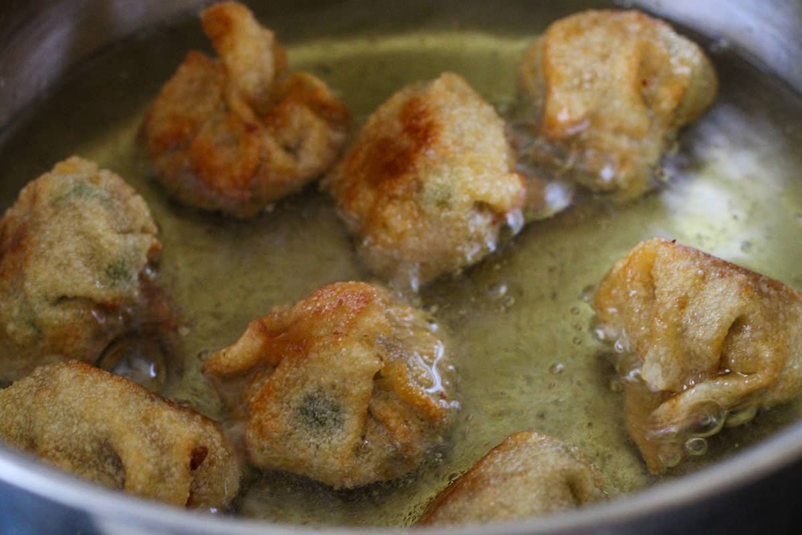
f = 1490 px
[request] Tell me: the crispy crust at pixel (341, 386) or pixel (769, 218), which is nearer the camera? Tell me briefly.
[reply] The closer one is the crispy crust at pixel (341, 386).
[request] What's the distance to the oil bubble at pixel (136, 361) from the camera position (inches)? Roughly is fine. Tell me briefly.
[reply] 12 inches or so.
[request] Depth check: is pixel (5, 414) in front of pixel (277, 124) from the camera's point of view?
[reply] yes
[request] Compute the depth of pixel (757, 192) in camera coordinates. Use inches. Roughly is fine. Tell me briefly.
[reply] Depth: 13 inches.
